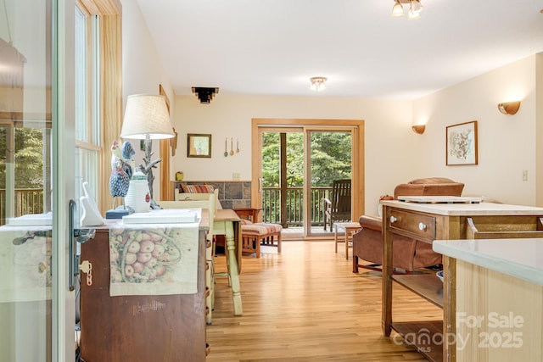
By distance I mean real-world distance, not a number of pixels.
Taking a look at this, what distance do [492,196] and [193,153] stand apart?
166 inches

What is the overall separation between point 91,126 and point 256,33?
201cm

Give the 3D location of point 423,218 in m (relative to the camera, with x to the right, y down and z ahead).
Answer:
(0.78, 0.19, 2.13)

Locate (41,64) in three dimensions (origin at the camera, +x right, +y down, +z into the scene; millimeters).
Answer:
(-518, -264, 935)

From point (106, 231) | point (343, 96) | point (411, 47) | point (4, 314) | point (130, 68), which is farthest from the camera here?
point (343, 96)

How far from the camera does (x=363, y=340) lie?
263 cm

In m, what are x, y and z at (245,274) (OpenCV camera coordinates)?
(-0.28, 1.01, 4.47)

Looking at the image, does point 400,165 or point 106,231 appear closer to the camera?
point 106,231

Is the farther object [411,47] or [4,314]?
[411,47]

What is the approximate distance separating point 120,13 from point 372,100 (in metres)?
5.12

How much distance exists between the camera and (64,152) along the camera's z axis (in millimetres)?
986

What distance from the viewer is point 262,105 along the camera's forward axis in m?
6.68

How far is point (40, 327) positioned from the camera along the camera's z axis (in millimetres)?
922

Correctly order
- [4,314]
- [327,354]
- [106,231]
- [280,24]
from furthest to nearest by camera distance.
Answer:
[280,24] > [327,354] > [106,231] > [4,314]

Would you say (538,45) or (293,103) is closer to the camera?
(538,45)

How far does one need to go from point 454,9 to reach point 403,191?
1928mm

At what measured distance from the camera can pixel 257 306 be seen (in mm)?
3332

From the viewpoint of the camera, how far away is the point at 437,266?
475 centimetres

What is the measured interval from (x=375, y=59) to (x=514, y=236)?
3.21 metres

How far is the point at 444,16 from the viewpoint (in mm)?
3385

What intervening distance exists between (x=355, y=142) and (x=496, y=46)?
2.99 m

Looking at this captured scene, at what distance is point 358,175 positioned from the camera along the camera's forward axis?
22.6ft

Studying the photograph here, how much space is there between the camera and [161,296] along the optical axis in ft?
5.14
